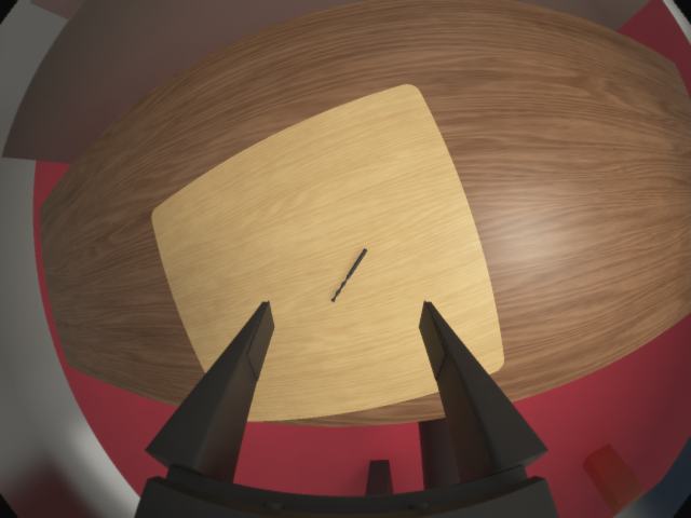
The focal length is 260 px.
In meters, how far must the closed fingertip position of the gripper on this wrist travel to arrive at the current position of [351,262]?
0.13

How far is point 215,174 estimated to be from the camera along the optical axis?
10.48 inches

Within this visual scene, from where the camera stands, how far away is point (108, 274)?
326 millimetres

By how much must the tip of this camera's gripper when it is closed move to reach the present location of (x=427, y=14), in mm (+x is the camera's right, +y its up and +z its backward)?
(98, 324, -77)

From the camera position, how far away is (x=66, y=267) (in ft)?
1.21

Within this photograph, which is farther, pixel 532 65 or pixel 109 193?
pixel 109 193

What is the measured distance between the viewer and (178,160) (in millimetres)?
275

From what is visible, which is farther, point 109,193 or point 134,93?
point 134,93

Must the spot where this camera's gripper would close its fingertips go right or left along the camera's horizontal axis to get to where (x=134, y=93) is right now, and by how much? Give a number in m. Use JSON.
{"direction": "left", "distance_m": 0.538}

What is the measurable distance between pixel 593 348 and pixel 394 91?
15.58 inches

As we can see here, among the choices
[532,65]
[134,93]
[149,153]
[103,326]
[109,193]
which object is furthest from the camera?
[134,93]

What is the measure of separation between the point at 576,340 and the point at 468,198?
0.748 feet

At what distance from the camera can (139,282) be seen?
309mm

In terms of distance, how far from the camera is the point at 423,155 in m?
0.23

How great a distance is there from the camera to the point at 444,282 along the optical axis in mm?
239

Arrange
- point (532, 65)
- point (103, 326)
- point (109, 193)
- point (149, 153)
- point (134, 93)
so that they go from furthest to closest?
point (134, 93) → point (103, 326) → point (109, 193) → point (149, 153) → point (532, 65)

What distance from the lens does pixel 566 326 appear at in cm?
21.9

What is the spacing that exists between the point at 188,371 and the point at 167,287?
129 mm

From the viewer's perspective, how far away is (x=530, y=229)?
218 mm

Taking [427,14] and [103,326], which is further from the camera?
[103,326]

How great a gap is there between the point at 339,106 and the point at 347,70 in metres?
0.05

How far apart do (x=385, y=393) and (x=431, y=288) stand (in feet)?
0.42

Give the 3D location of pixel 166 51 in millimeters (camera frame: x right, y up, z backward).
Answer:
(-381, 443, -331)

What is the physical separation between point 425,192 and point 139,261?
1.303 feet

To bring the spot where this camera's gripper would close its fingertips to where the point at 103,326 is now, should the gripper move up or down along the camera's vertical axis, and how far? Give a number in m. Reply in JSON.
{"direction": "down", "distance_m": 0.108}

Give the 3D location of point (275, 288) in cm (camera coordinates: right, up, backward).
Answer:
(-7.4, -3.2, -26.8)

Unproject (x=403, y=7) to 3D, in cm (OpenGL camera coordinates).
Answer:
(7.1, 31.1, -20.7)
